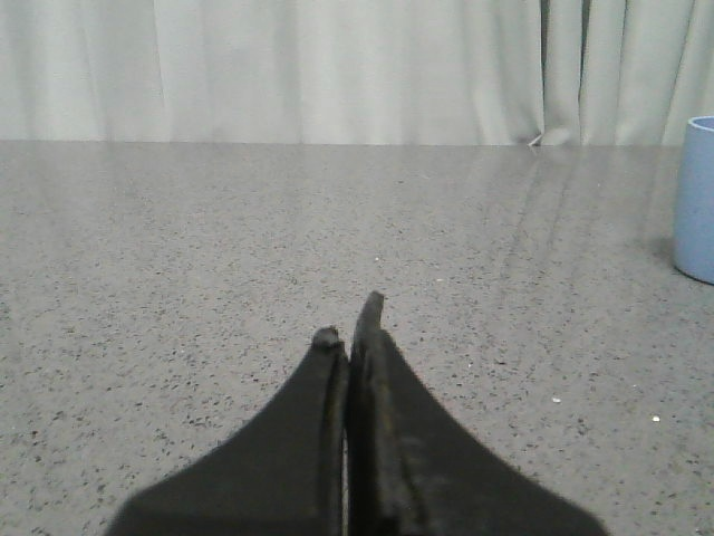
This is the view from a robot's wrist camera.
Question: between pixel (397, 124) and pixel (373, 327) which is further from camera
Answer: pixel (397, 124)

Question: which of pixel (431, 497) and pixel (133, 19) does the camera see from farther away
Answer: pixel (133, 19)

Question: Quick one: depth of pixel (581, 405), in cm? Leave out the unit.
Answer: 26.3

